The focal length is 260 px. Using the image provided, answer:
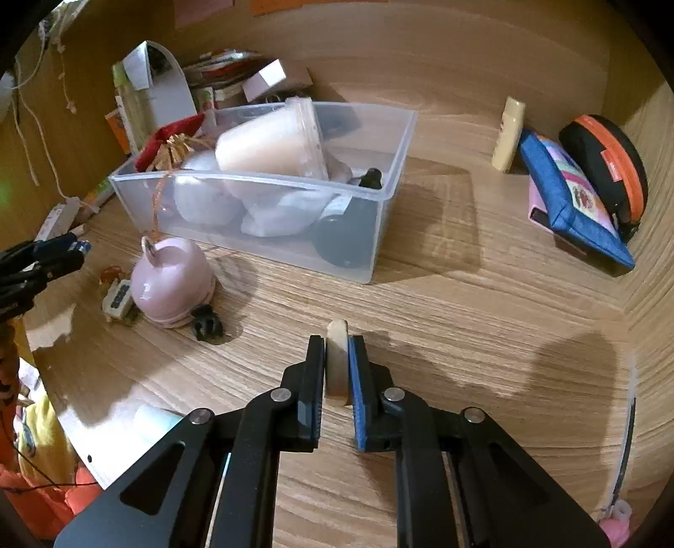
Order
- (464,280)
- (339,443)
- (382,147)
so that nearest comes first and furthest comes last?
(339,443), (464,280), (382,147)

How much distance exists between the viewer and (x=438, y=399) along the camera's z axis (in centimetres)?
12.1

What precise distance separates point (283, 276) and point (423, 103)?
0.998 ft

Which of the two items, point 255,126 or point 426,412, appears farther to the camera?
point 255,126

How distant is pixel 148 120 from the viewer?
0.289 m

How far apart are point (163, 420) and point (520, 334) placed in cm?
22.6

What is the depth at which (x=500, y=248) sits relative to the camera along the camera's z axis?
0.185 metres

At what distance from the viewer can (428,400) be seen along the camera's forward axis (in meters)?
0.121

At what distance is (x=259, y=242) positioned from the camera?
6.90 inches

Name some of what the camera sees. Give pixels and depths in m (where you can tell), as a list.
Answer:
- clear bin (261, 198)
- small cream tile (337, 358): 0.108 m

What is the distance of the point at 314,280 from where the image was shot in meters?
0.176

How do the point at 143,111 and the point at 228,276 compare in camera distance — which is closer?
the point at 228,276

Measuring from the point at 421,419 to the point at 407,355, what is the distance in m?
0.078

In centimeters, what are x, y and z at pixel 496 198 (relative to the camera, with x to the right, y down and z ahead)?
(17.5, -8.7, 22.9)

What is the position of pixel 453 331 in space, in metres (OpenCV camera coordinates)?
(0.073, 0.031, 0.145)

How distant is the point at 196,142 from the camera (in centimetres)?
17.1

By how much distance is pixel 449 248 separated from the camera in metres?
0.187
